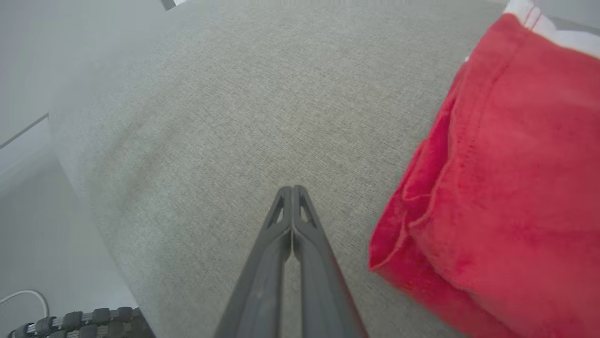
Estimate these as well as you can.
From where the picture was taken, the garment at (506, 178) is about 0.087 metres away.
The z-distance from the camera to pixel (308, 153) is 0.163 metres.
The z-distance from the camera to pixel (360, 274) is 0.124 metres.
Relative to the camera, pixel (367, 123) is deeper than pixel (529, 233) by 0.085 metres.
